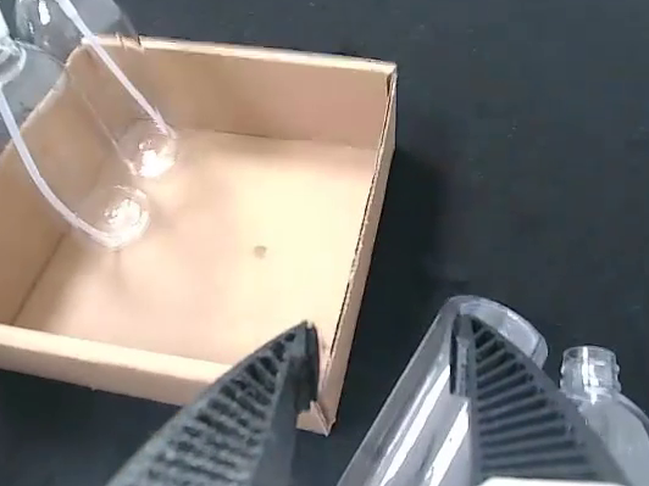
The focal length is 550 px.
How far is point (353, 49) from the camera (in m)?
0.314
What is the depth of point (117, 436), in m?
0.214
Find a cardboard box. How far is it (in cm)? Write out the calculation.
Location: (258, 243)
Edges: (141, 396), (210, 44)
Span in the image = √((210 − 141)² + (396 − 44)²) = 359 px
Real span ≈ 15.0 cm
Distance = focal length × real span / span in the image = 550 × 15.0 / 359 = 23.0 cm
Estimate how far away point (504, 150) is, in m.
0.276
